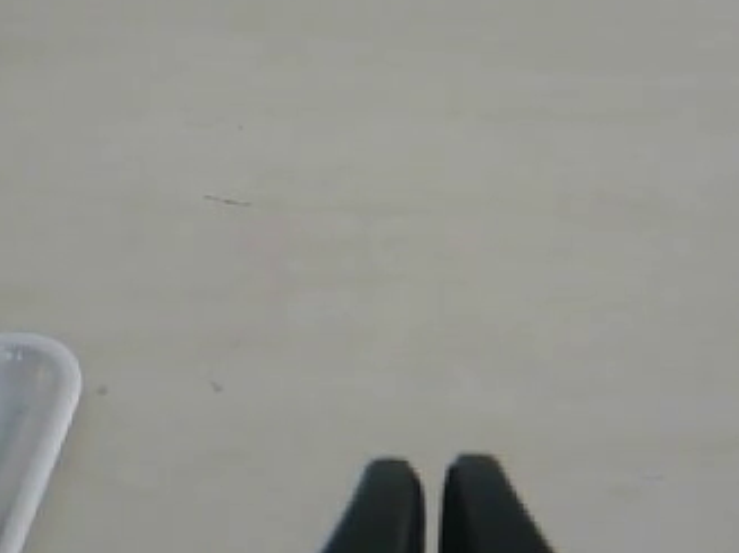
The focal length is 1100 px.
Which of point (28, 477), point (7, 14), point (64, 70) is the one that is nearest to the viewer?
point (28, 477)

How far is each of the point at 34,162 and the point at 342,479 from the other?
0.820 ft

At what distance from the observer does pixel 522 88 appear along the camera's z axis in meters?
0.555

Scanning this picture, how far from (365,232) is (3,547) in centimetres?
19.3

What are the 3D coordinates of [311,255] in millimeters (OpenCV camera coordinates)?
(-24, -9, 453)

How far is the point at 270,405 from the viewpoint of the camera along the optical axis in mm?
385

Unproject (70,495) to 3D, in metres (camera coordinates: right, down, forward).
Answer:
(-0.093, 0.069, 0.359)

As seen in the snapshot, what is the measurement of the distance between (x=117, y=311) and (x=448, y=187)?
15.1cm

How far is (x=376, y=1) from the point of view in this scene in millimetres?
648

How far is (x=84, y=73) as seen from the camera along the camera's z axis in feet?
1.946

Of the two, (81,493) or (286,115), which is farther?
(286,115)

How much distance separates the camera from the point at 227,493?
1.167 ft

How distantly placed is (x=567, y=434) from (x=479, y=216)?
0.428 feet

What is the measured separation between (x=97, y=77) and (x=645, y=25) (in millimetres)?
298

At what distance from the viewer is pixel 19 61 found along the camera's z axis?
60.7cm

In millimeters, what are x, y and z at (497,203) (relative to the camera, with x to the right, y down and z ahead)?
(55, -32, 474)

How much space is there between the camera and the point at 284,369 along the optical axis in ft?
1.310

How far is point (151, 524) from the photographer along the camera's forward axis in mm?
347

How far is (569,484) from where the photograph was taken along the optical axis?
1.142 feet

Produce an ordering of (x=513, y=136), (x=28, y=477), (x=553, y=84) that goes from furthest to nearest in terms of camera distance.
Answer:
1. (x=553, y=84)
2. (x=513, y=136)
3. (x=28, y=477)

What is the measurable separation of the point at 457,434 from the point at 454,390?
22 mm

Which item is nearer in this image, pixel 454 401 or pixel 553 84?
pixel 454 401

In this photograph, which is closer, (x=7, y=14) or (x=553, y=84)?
(x=553, y=84)
